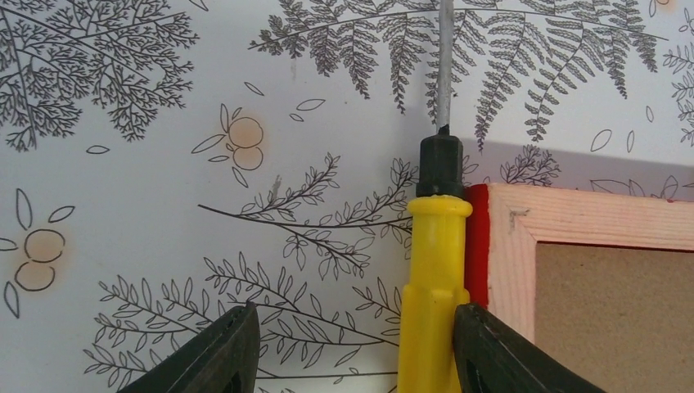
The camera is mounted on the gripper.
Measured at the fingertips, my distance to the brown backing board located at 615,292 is 0.08 m.
